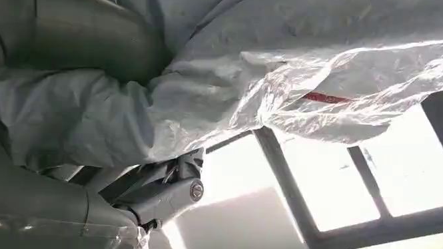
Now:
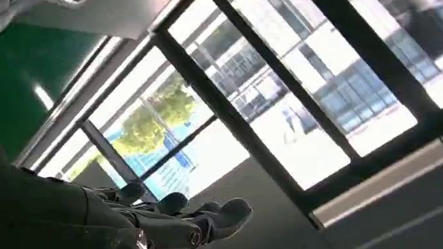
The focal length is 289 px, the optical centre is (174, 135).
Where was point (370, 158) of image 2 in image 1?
[401, 220]
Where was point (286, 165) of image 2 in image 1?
[307, 201]
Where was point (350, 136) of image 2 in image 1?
[384, 190]
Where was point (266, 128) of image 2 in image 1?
[297, 158]
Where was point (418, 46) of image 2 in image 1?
out of view
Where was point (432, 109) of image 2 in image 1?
out of view
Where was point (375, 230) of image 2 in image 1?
out of view
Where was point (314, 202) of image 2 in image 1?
[326, 246]
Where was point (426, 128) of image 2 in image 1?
out of view
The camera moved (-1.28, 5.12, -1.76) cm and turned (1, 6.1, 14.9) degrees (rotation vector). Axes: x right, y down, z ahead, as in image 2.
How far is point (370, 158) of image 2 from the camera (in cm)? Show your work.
Same point in image 1: (401, 220)
Lens distortion: small
Without the rotation = (401, 220) rotated by (-1, -6.1, -14.9) degrees = (369, 166)
Disparity in y = 166 − 158 = 8 px, too small to triangulate
Estimated depth ≈ 193.8 cm
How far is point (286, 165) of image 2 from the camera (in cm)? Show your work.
Same point in image 1: (307, 201)
Lens distortion: small
Without the rotation = (307, 201) rotated by (-1, -6.1, -14.9) degrees = (284, 172)
Disparity in y = 172 − 165 = 7 px, too small to triangulate
Estimated depth ≈ 221.2 cm
